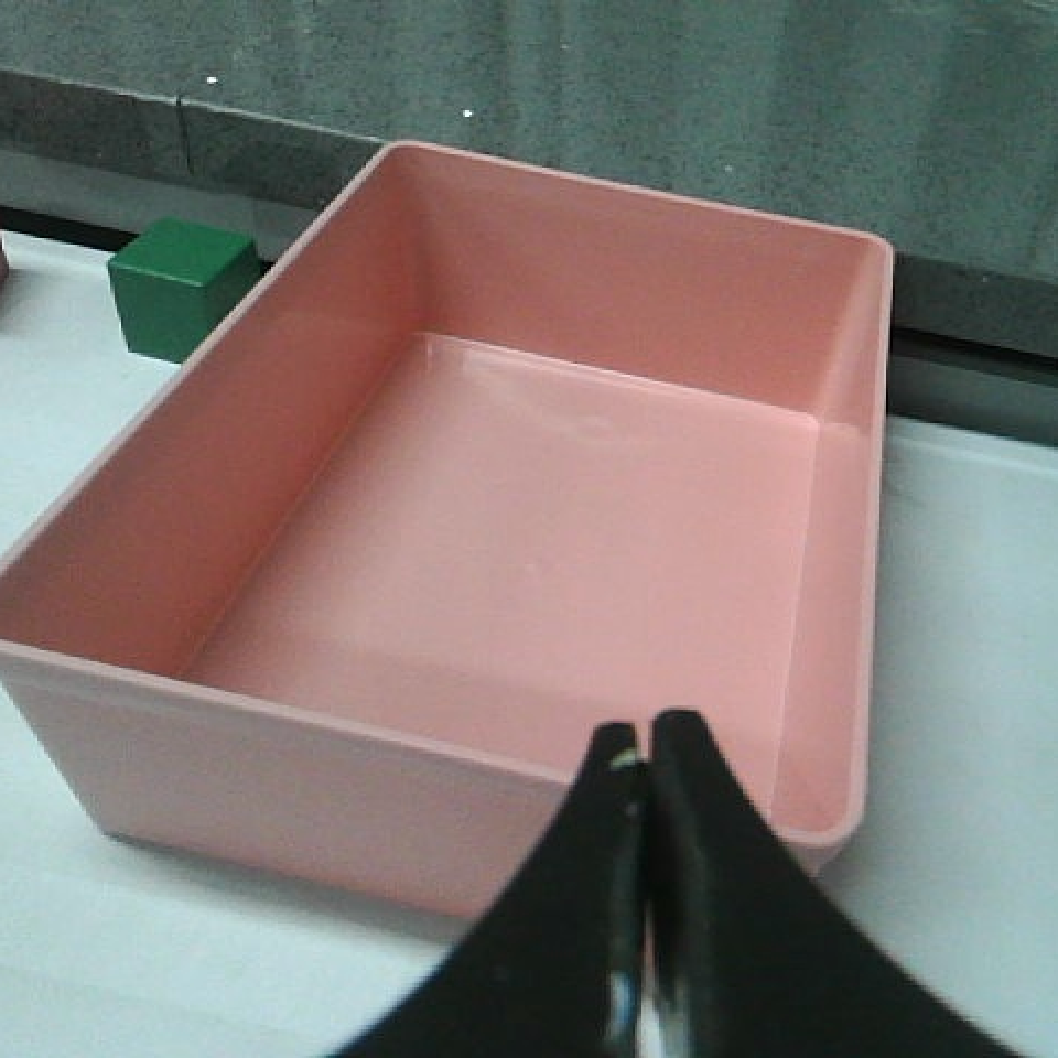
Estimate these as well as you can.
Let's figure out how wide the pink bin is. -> about 0.239 meters
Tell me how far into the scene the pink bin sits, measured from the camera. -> about 0.495 meters
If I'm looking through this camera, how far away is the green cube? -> about 0.500 meters
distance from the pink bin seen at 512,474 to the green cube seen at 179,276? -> about 0.178 meters
